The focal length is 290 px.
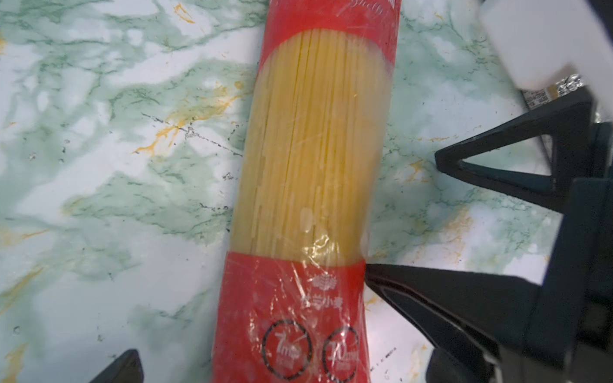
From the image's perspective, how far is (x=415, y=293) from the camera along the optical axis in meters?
0.13

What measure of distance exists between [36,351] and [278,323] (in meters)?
0.10

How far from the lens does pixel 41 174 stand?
0.12 m

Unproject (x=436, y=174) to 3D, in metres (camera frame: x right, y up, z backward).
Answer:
(0.088, 0.011, -0.210)

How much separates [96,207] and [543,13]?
16.9 cm

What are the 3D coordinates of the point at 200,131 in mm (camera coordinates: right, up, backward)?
(-56, 29, -149)

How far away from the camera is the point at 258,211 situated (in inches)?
5.05

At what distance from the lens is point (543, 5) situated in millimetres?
80

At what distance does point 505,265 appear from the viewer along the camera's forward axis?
22.4 centimetres

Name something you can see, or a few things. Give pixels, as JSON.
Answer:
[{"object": "red-ended clear spaghetti bag", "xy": [303, 158]}]

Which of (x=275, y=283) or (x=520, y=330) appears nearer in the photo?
(x=520, y=330)

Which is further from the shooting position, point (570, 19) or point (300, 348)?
point (300, 348)

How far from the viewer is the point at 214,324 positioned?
0.14m

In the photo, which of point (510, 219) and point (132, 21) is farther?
point (510, 219)

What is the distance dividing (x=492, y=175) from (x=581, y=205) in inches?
3.49

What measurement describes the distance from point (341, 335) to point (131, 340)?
93 mm

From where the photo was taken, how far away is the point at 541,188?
0.18 m

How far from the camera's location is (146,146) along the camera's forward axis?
13.7cm
